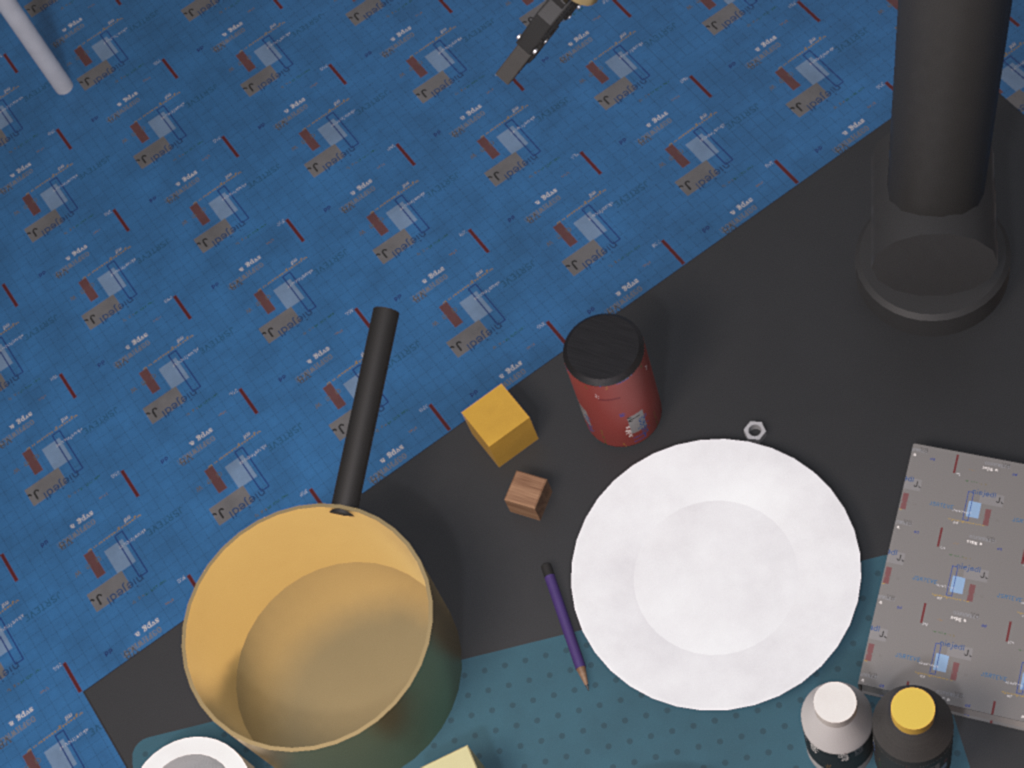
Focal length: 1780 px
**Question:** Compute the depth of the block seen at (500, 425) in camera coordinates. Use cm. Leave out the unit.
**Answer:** 150

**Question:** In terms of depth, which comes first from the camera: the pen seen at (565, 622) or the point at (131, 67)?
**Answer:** pen seen at (565, 622)

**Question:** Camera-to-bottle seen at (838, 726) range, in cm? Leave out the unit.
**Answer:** 127

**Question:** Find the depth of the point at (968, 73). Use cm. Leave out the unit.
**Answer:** 122

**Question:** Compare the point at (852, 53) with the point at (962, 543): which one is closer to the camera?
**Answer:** point at (962, 543)

